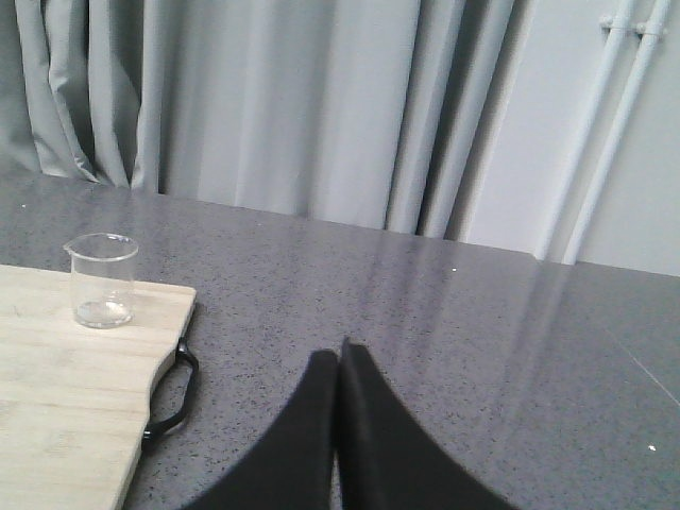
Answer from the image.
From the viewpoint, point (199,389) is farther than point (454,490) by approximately 32.0 cm.
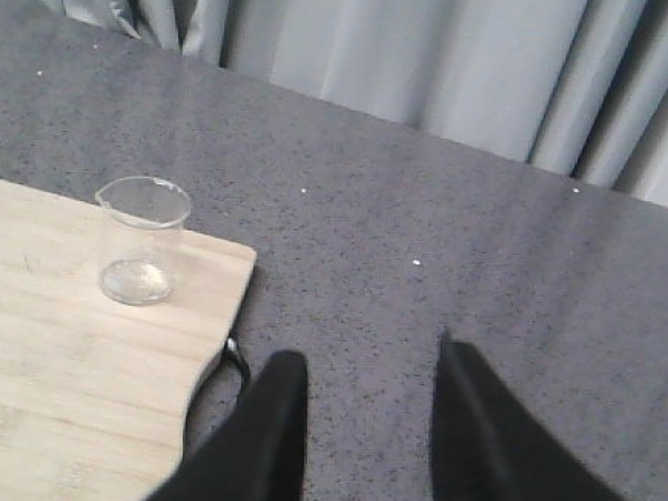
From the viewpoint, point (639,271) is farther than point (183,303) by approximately 20.1 cm.
